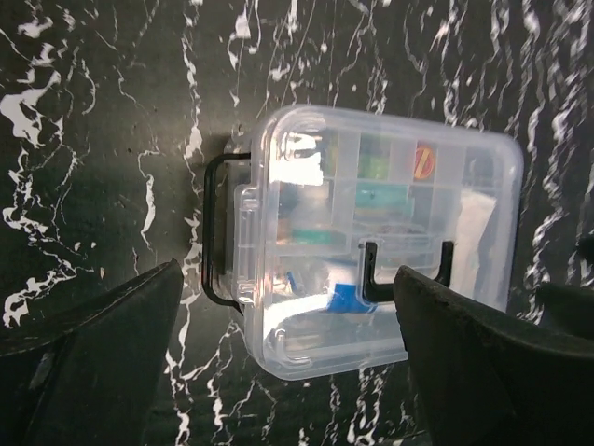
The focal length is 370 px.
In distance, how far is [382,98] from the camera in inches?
15.02

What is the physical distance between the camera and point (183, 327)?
13.10 inches

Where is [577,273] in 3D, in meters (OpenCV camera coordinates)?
(0.427, 0.077, 0.558)

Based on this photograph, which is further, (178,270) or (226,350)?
(226,350)

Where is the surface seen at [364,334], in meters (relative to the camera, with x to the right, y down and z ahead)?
(0.046, 0.077, 0.254)

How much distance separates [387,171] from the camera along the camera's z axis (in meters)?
0.240

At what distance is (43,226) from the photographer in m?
0.278

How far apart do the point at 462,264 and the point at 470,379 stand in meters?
0.211

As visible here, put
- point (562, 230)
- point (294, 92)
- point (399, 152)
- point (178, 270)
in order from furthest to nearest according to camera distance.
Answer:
point (562, 230) → point (294, 92) → point (399, 152) → point (178, 270)

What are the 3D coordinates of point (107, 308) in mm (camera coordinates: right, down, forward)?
(-49, 22, 92)

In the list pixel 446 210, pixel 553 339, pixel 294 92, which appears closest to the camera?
pixel 553 339

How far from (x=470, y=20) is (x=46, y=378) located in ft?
1.620

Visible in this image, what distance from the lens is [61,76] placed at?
10.61 inches

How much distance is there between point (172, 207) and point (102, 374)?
24.2 cm

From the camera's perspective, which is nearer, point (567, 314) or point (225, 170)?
point (567, 314)

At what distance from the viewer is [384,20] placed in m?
0.370

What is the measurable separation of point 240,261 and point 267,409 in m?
0.239

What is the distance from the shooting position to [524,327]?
8.4 cm

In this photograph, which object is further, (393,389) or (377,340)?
(393,389)

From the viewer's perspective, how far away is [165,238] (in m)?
0.316

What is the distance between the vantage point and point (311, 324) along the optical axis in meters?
0.236

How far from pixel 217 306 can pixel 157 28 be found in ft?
0.801
